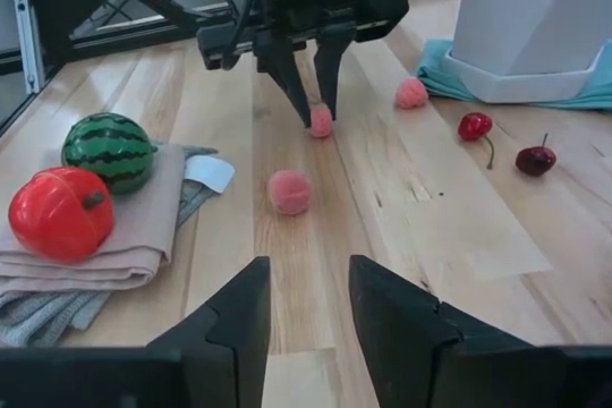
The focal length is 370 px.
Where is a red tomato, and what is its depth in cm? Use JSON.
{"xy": [61, 209], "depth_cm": 21.3}
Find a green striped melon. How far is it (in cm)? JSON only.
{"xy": [109, 147], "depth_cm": 25.0}
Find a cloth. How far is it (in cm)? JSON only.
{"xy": [608, 94], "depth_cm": 30.1}
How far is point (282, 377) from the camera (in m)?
0.191
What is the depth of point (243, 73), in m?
0.474
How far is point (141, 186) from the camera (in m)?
0.277
